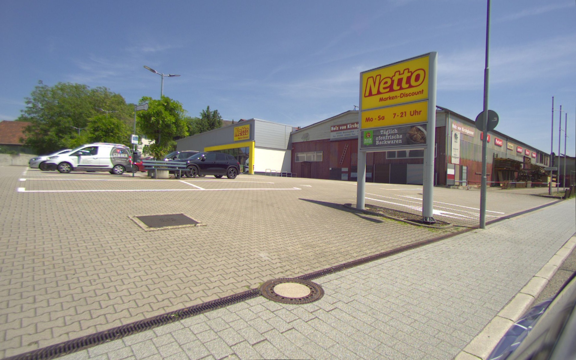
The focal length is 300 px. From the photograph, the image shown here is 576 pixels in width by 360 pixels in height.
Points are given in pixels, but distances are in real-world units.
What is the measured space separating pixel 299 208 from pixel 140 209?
4.24 metres

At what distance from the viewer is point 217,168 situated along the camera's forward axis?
18028 millimetres

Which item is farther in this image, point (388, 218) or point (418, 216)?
point (418, 216)

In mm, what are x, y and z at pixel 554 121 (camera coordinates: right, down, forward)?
(19682, -3831, 21662)

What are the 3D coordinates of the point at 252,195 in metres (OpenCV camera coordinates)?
(-1.13, 0.65, 10.59)

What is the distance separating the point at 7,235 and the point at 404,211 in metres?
9.80

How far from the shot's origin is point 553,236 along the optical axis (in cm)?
734

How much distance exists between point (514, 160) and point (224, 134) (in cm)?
4079

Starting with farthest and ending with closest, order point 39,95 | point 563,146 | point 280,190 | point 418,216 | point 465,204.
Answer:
point 39,95, point 563,146, point 465,204, point 280,190, point 418,216

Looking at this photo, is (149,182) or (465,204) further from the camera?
(465,204)

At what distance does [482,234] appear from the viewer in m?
7.31

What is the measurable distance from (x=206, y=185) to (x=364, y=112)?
21.6 ft

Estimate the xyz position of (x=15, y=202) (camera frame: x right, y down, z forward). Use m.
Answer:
(-5.92, 0.54, 6.56)

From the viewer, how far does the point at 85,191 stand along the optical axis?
8425 mm

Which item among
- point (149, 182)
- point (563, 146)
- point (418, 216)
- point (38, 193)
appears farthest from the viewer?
point (563, 146)

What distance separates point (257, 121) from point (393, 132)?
30.0 meters

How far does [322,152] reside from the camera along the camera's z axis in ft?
124

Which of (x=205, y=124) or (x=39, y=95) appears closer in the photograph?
(x=39, y=95)

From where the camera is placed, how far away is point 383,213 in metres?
9.33

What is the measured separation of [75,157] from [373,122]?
15.3m

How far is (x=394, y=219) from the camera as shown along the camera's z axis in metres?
8.57

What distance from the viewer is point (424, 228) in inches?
303

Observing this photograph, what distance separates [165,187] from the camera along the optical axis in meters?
10.5
